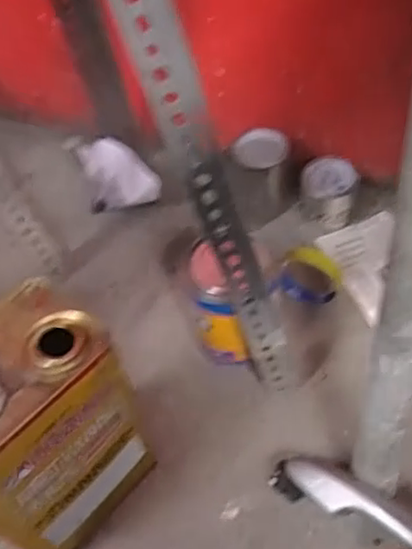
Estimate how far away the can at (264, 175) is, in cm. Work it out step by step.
Edge pixels: (253, 128), (277, 216)
Physical size ~ 12.4 cm
Size in pixels = sqrt((277 - 253)**2 + (216 - 128)**2) = 91 px
Focal length ~ 660 px
Distance from the camera = focal length * physical size / size in pixels = 660 * 12.4 / 91 = 89.9 cm
